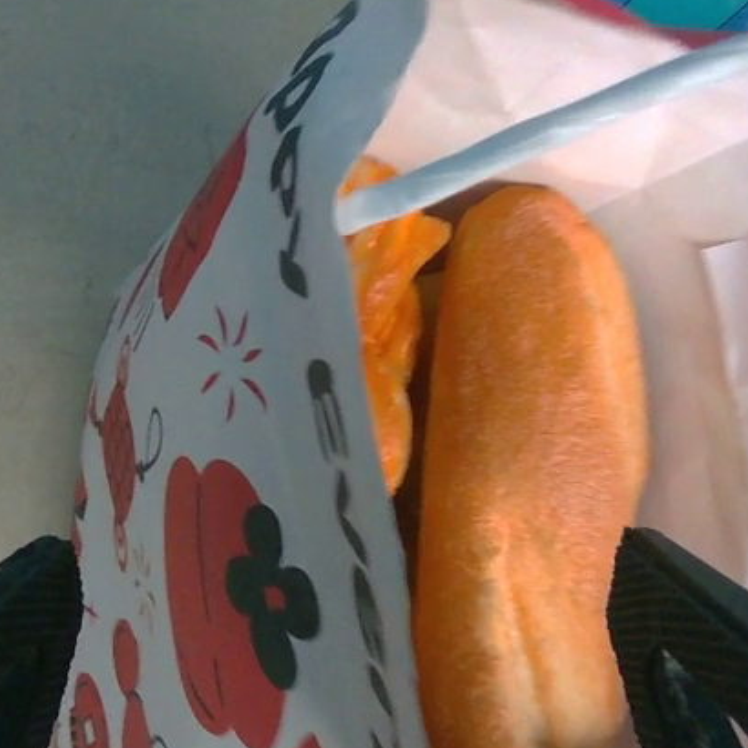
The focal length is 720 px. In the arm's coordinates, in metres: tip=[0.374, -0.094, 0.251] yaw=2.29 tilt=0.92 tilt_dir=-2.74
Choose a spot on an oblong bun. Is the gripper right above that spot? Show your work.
Oblong bun: at (529, 489)
Where the gripper would land: (345, 570)
Offset right in the image: about 0.076 m
Offset up in the image: about 0.023 m
Image right, in the arm's axes = (cos(yaw), sin(yaw)) = (cos(2.29), sin(2.29)) = (-0.659, 0.752)
Image up, in the arm's axes = (-sin(yaw), cos(yaw)) = (-0.752, -0.659)
Move = offset right * image right + offset up * image up = 0.076 * (-0.659, 0.752) + 0.023 * (-0.752, -0.659) = (-0.067, 0.042) m
New position = tip + move = (0.374, -0.094) + (-0.067, 0.042) = (0.307, -0.052) m
Distance to move = sqrt((-0.067)^2 + 0.042^2) = 0.079 m
Lined up (within 0.02 m)? 0.079 >= 0.02, so no
